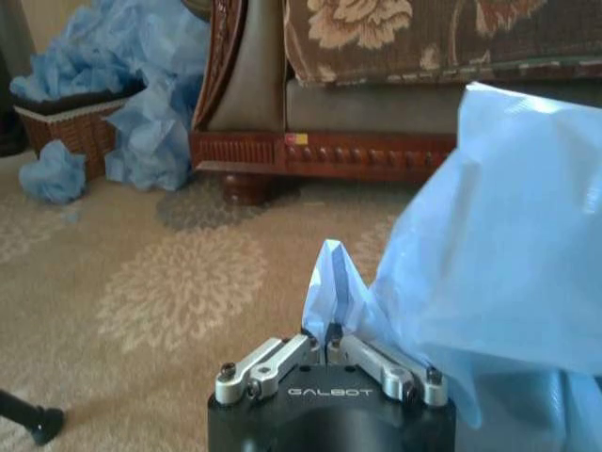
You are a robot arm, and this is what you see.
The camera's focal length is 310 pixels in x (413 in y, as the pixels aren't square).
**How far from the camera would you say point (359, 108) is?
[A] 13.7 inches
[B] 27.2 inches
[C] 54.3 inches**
[B]

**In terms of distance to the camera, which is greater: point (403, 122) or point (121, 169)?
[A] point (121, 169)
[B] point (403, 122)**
[A]

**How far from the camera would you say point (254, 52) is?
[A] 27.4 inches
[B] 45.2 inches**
[A]

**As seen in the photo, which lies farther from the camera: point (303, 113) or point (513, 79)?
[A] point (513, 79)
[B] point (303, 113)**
[B]

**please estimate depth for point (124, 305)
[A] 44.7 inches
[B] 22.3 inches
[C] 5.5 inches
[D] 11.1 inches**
[B]

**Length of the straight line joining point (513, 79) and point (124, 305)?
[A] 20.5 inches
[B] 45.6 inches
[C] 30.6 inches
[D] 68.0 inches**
[C]

